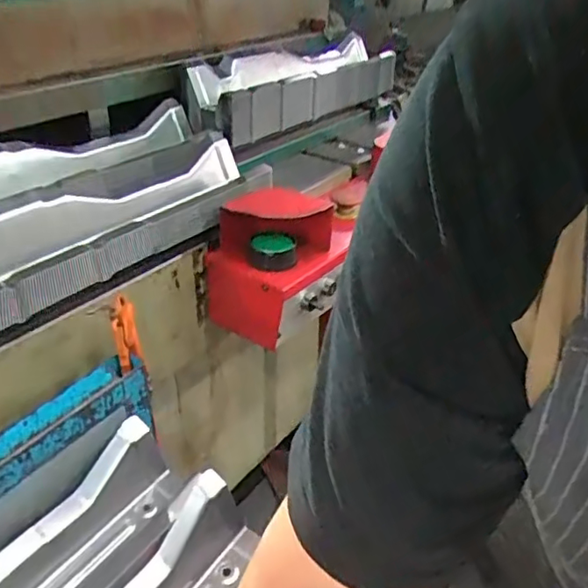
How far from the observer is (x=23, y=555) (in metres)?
0.597

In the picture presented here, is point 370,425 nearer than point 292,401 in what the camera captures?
Yes

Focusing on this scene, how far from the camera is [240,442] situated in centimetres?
139.6

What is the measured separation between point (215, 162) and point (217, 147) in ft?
0.092

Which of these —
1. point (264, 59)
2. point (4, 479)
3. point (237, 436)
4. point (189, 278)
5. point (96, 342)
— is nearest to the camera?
point (4, 479)

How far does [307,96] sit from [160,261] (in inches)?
23.23

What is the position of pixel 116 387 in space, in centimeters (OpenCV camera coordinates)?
(-21.0, 11.0, 67.5)

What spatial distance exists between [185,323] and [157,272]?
0.144 metres

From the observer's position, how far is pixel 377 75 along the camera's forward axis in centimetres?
145.3

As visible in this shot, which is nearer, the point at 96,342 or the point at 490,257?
the point at 490,257

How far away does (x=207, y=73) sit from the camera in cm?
110.0

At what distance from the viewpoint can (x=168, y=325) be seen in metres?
0.897

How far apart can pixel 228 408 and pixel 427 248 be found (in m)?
1.155

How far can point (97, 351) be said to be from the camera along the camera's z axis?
2.618 ft

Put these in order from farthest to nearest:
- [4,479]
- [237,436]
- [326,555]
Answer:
1. [237,436]
2. [4,479]
3. [326,555]

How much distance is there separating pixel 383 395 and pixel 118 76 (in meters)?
0.918

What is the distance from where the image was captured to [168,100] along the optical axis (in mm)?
1037

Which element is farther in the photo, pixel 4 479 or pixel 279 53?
pixel 279 53

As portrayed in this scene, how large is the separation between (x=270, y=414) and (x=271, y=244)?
2.262 ft

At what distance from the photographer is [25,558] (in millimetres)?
596

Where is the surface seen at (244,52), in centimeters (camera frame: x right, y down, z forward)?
(-10.7, -52.4, 123.8)

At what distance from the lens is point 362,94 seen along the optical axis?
4.619 ft

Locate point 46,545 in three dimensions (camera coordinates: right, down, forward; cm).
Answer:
(-26.4, 26.8, 61.0)
